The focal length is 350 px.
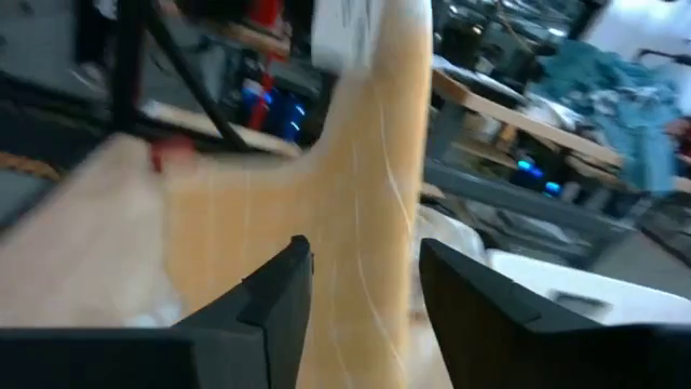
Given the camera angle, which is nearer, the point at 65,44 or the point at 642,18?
the point at 65,44

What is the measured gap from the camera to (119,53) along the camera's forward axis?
579 mm

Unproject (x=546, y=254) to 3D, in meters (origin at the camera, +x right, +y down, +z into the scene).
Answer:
(1.111, 0.330, 1.901)

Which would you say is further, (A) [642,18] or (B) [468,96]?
(A) [642,18]

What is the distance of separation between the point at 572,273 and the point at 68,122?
0.79m

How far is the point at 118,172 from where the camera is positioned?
561mm

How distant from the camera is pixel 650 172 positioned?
1323 millimetres

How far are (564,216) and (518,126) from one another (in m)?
0.66

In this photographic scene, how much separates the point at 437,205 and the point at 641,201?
1230 mm

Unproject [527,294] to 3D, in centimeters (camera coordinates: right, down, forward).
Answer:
(3.7, 2.0, 7.0)

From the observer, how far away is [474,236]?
24.86 inches

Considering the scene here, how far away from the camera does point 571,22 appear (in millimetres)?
4482

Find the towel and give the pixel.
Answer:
(367,162)

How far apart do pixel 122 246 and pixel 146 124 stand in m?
0.33

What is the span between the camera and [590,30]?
4.48 meters

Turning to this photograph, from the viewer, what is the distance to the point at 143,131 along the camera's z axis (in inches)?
26.11

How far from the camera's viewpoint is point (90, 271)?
39.8 cm

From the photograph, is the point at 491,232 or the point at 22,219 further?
the point at 491,232
